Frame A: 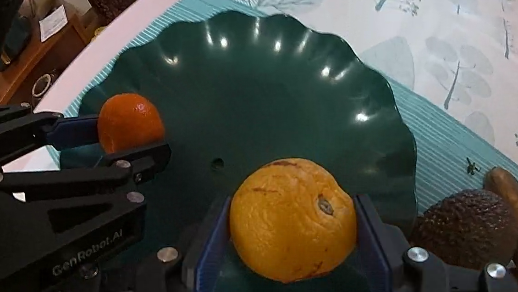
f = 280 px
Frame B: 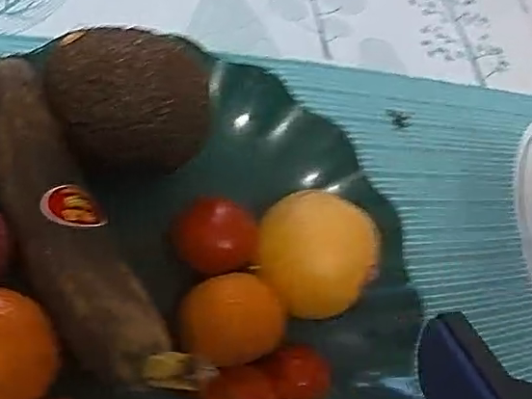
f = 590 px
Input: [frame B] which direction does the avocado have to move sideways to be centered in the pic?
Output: right
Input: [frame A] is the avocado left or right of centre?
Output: right
